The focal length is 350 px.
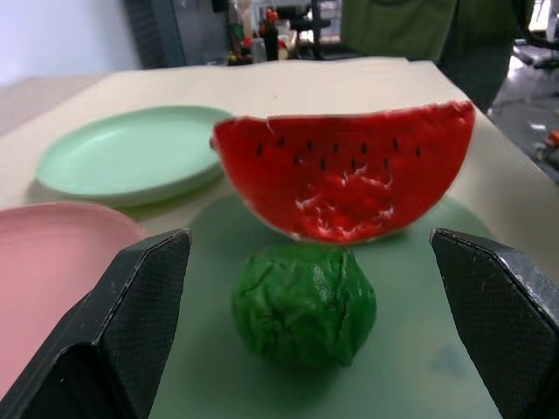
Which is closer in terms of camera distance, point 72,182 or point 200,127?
point 72,182

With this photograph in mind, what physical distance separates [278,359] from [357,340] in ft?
0.107

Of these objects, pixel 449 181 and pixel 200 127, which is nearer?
pixel 449 181

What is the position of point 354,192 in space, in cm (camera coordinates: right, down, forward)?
(4.5, -1.2, 20.9)

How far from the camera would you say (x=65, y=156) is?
1.151ft

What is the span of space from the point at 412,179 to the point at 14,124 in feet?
1.881

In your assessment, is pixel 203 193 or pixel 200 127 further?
pixel 200 127

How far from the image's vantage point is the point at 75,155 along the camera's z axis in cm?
36.0

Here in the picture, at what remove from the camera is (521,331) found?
0.209 feet

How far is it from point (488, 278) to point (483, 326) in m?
0.011

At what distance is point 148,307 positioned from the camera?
7.2 cm

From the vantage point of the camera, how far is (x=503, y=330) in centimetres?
6.9

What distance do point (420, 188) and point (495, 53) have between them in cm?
89.9

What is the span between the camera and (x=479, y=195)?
257 millimetres

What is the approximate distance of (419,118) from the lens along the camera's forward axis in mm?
200

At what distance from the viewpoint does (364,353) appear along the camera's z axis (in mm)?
158

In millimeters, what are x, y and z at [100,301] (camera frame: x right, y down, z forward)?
(-33, 16, 63)

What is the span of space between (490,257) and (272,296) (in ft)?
0.257

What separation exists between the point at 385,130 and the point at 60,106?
1.875ft

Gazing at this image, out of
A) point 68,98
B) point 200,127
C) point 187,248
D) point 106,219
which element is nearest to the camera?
point 187,248

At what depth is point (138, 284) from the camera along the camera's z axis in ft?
0.224

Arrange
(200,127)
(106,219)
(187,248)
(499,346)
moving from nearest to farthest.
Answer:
(499,346) < (187,248) < (106,219) < (200,127)

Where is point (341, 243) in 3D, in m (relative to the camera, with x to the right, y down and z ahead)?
(0.038, 0.020, 0.216)
